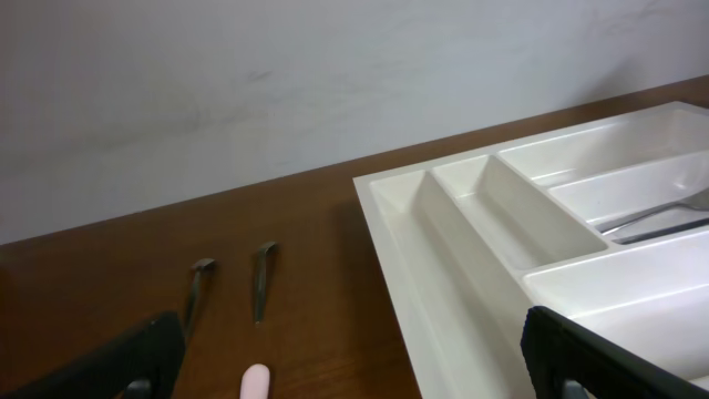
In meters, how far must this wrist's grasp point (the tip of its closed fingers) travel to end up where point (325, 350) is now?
0.222

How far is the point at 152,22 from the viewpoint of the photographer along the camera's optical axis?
49.4 centimetres

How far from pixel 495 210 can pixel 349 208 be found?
0.605ft

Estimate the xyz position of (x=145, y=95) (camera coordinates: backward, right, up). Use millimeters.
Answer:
(-531, -314, 156)

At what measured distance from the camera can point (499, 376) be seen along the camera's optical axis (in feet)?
0.845

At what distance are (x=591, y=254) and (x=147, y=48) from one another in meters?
0.588

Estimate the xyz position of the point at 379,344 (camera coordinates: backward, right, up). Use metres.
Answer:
(-0.293, 0.019, -0.117)

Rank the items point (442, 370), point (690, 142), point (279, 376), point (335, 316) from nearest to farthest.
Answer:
point (442, 370), point (279, 376), point (335, 316), point (690, 142)

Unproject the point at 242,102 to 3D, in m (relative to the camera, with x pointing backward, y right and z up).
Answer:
(-0.561, -0.178, 0.153)

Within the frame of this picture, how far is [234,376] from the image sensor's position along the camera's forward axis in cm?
29.1

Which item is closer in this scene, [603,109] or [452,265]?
[452,265]

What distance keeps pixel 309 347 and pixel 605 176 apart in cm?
33.0

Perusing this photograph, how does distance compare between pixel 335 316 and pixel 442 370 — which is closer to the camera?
pixel 442 370

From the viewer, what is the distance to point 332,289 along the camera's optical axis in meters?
0.357

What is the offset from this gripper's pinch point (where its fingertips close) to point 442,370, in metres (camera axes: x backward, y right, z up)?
(-0.127, 0.055, -0.072)

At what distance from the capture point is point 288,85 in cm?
56.3

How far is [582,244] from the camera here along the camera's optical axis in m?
0.301

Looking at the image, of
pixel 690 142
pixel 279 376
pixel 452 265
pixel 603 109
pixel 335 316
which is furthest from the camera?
pixel 603 109

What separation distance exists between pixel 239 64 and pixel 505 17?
426 mm

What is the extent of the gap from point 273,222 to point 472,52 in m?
0.419

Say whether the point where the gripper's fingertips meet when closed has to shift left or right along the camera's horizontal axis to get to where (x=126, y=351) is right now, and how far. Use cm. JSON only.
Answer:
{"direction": "left", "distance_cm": 4.6}

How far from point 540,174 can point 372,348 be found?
1.038ft

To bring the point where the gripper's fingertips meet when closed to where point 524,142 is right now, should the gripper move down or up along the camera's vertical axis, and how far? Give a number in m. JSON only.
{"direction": "up", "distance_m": 0.106}

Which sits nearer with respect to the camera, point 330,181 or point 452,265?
point 452,265

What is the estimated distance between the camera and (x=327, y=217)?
0.476 meters

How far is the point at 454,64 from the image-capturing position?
59.2cm

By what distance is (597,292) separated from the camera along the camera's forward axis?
0.274m
